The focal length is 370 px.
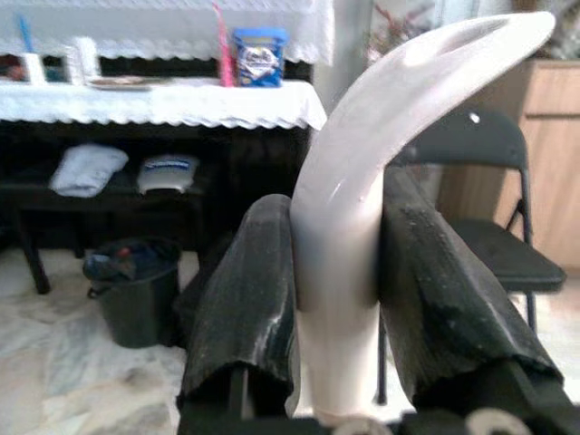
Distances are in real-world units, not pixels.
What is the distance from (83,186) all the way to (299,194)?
4.097 ft

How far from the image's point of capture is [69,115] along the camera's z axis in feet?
3.785

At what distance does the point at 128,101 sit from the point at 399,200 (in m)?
1.237

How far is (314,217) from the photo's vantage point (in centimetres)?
7.3

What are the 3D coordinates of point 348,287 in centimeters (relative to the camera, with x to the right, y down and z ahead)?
(1.2, 1.6, 7.8)

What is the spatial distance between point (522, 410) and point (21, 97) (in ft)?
4.738

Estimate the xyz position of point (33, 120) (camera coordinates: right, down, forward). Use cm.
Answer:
(-81.3, -28.6, 116.9)

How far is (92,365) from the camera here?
3.683ft

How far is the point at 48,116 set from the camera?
1157 mm

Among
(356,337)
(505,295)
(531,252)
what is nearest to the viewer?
(505,295)

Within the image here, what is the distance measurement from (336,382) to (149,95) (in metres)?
1.198

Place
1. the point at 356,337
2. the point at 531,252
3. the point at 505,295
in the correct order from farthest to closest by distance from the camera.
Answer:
1. the point at 531,252
2. the point at 356,337
3. the point at 505,295

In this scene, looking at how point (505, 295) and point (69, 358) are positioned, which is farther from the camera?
point (69, 358)

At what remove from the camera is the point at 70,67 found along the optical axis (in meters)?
1.226

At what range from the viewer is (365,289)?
0.080 meters

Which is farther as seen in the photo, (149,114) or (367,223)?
(149,114)

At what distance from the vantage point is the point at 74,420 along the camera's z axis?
964 mm

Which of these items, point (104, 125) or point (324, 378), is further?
point (104, 125)

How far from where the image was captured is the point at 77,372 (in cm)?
109.7

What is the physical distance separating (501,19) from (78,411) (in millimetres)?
1240

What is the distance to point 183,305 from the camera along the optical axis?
39.37 inches

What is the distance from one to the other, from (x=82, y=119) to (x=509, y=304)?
52.26 inches

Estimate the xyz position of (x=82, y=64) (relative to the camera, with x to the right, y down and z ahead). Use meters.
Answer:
(-0.691, -0.487, 1.227)
